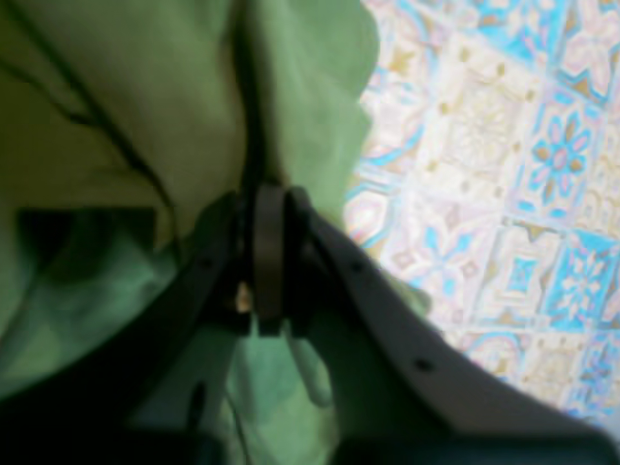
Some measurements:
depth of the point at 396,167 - 21 cm.
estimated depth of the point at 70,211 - 11 cm.
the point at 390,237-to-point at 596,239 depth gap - 11 cm.
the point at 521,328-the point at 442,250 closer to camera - The point at 442,250.
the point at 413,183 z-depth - 22 cm.
